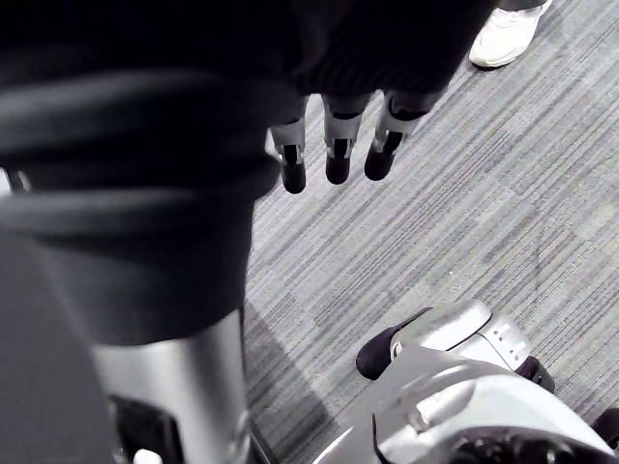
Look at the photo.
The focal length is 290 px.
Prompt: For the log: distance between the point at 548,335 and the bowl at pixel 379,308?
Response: no bowl visible

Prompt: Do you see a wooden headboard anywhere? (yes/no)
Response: no

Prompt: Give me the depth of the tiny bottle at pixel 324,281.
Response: can't see any tiny bottle

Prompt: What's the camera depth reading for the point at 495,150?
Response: 57.8 centimeters

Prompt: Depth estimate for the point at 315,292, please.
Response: 62.4 centimeters

